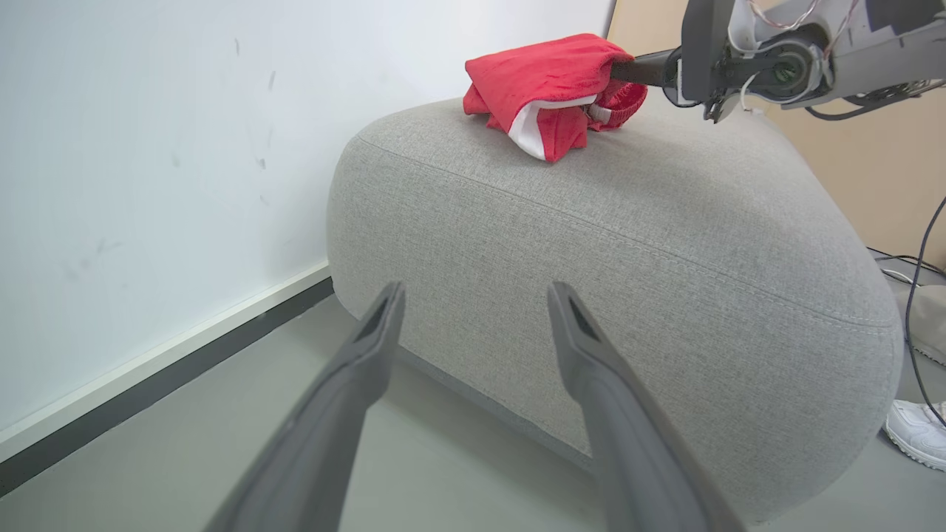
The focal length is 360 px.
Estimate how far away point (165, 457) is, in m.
0.373
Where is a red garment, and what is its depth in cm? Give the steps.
Pixel: (543, 87)
Edge pixels: (543, 43), (567, 150)
Span in pixels = √((567 - 543)² + (150 - 43)²) = 110 px
Actual span ≈ 9.1 cm
Distance from the camera = focal length · actual span / span in pixels = 360 · 9.1 / 110 = 29.8 cm
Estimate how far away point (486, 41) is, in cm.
71.7
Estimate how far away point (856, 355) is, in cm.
22.8
